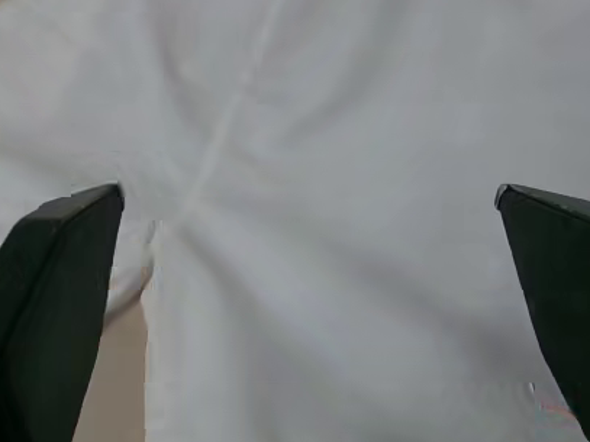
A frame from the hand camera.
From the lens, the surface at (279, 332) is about 20.8 centimetres away.
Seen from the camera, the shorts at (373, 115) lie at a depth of 22.9 centimetres.
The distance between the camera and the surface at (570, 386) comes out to 8.7 centimetres.
